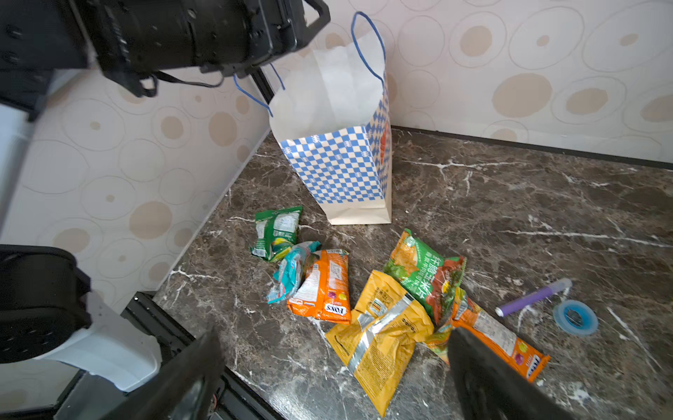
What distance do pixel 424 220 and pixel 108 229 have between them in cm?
77.5

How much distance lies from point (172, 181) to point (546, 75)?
943 mm

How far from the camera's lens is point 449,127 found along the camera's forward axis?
667 mm

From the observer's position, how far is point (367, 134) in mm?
349

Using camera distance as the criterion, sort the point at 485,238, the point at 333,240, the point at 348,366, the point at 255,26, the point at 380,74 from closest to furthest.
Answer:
1. the point at 255,26
2. the point at 348,366
3. the point at 380,74
4. the point at 485,238
5. the point at 333,240

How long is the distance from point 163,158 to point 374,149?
60.5 centimetres

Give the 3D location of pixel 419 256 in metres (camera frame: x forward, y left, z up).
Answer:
(0.466, -0.167, -0.089)

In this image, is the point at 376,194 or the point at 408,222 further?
the point at 408,222

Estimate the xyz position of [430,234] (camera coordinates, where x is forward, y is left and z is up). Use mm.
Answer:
(529, -215, -54)

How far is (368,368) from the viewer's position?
1.311ft

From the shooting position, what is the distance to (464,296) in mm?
431

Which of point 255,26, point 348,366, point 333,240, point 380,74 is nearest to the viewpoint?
point 255,26

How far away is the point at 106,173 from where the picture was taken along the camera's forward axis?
0.56 m

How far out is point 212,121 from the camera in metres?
0.75

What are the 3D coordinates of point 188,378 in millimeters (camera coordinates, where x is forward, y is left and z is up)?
(76, 47, -51)

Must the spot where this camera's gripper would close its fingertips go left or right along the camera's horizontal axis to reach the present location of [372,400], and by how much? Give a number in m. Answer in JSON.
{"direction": "right", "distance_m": 0.061}

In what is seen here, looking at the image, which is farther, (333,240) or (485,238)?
(333,240)

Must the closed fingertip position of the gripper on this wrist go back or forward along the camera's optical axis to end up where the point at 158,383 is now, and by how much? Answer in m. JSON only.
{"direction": "back", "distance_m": 0.028}

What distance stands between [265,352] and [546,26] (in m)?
0.80

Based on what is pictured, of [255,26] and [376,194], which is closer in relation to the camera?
[255,26]

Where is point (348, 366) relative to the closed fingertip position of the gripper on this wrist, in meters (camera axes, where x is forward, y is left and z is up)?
(0.333, -0.024, -0.219)

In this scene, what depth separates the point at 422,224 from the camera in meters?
0.55

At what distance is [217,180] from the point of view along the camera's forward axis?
0.82m

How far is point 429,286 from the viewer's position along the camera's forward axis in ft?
1.43

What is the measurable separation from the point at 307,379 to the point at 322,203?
0.33m

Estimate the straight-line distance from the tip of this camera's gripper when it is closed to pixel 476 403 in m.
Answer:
0.05

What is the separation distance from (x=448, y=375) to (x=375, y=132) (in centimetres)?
40.5
